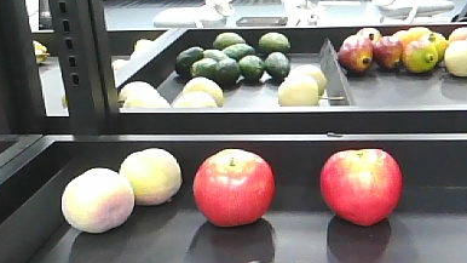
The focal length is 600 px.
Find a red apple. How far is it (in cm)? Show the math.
Position in the image: (361, 179)
Edges: (321, 187), (402, 187)
Apparent size = 402 - 321 = 81 px
Real size ≈ 9.6 cm
Distance = focal length * real size / apparent size = 600 * 9.6 / 81 = 71.1 cm
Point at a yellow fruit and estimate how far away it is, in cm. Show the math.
Position in the image: (151, 170)
Edges: (140, 151), (165, 201)
Apparent size = sqrt((165 - 140)^2 + (201 - 151)^2) = 56 px
Real size ≈ 7.3 cm
Distance = focal length * real size / apparent size = 600 * 7.3 / 56 = 78.2 cm
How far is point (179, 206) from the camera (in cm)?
79.4
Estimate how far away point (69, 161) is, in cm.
85.6
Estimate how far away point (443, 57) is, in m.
1.38
